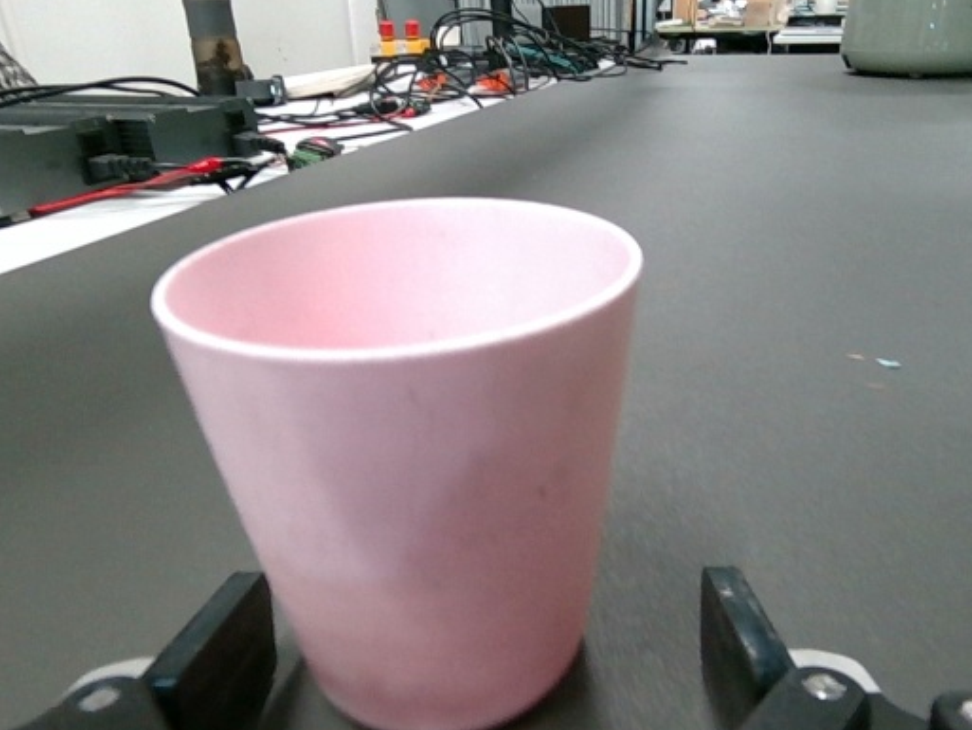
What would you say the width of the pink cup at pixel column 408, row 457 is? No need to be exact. Approx. 6 cm
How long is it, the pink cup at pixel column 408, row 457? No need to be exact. Approx. 10 cm
